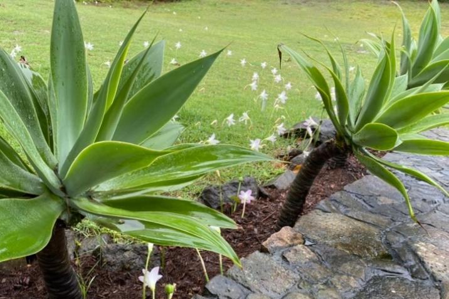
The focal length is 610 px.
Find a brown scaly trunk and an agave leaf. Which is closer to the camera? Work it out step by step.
Brown scaly trunk: at (306, 182), depth ≈ 204.7 cm
Agave leaf: at (184, 165), depth ≈ 131.1 cm
Comparison: 131.1 < 204.7
Closer: agave leaf
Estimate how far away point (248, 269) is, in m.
1.811
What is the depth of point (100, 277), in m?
1.822
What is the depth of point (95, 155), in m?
1.146
